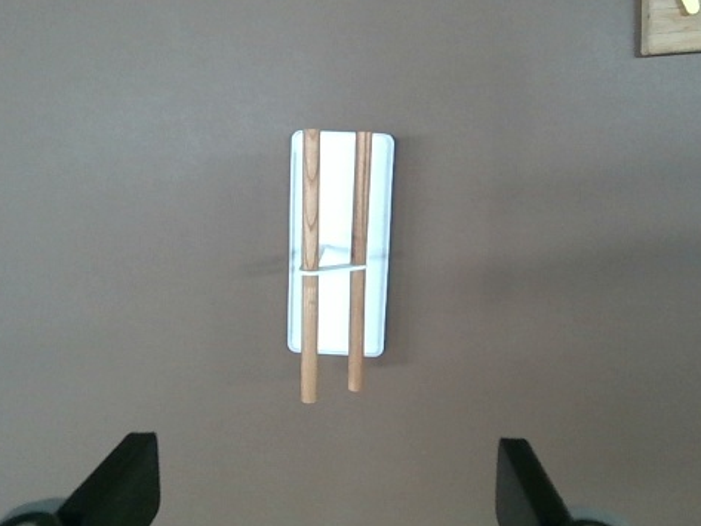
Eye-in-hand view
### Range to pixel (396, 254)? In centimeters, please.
Its depth is about 62cm.

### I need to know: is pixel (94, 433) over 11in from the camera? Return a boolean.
true

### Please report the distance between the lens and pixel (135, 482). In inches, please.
That's 5in.

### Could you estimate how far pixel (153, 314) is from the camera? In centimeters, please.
Close to 65cm.

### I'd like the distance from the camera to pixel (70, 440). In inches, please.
I'd say 27in.

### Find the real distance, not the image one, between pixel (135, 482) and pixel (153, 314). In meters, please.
Looks like 0.54m.

